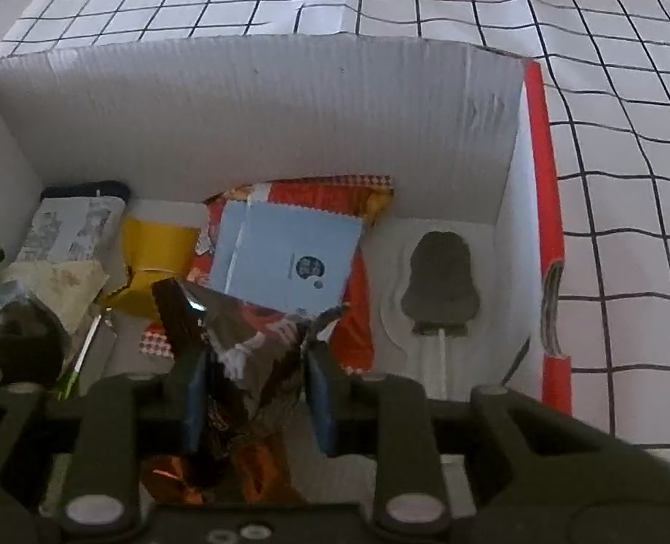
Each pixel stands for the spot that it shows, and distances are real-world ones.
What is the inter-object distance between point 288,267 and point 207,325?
83 millimetres

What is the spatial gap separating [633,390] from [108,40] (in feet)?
1.48

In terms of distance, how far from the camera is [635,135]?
0.30 m

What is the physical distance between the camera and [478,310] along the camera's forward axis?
24.5 cm

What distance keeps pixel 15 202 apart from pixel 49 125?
0.05 metres

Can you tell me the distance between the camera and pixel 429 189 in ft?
0.84

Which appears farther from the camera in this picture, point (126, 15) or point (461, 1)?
point (126, 15)

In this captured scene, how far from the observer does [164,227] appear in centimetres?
26.0

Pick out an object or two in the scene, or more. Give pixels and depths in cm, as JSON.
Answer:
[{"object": "dark lollipop", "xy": [440, 284], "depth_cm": 25.1}, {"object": "crinkled dark brown wrapper", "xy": [247, 351], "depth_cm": 13.1}]

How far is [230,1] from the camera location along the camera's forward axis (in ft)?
1.35

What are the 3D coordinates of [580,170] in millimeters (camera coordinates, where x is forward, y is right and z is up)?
(285, 142, 54)

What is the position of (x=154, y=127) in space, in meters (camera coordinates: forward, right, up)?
(0.250, -0.088, 0.071)

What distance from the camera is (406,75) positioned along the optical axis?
20.5 centimetres

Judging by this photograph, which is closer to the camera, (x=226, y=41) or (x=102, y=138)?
(x=226, y=41)

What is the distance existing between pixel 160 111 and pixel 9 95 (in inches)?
3.46

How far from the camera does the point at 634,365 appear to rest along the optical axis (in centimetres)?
22.5

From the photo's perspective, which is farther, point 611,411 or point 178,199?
point 178,199

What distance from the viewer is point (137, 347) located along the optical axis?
0.25 meters
